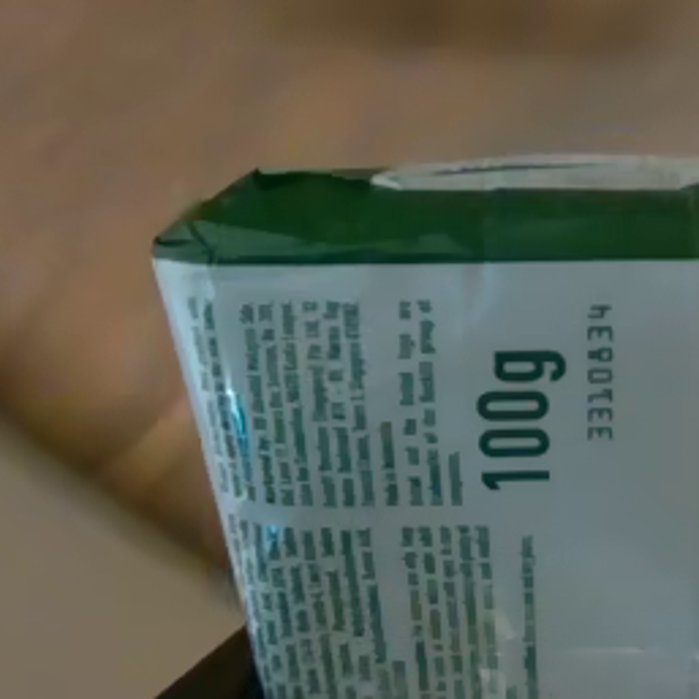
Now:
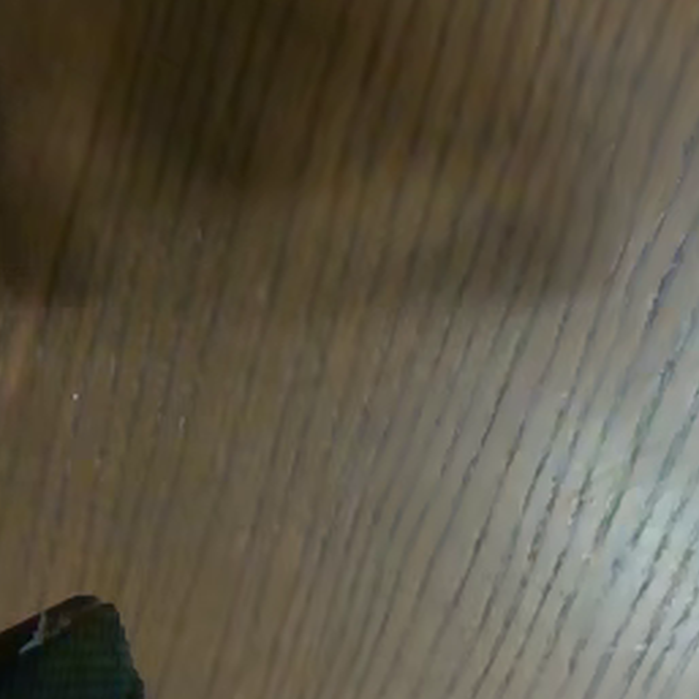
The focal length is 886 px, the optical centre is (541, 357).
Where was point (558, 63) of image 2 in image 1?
out of view
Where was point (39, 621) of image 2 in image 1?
on the gripper
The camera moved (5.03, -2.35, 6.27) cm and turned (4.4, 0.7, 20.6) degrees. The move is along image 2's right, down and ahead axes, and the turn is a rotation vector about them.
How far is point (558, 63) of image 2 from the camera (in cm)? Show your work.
In image 1: out of view, so can't triangulate
Depth ≈ 12.7 cm
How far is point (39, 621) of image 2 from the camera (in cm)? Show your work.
In image 1: it moves with the camera, so can't triangulate
Depth ≈ 8.3 cm
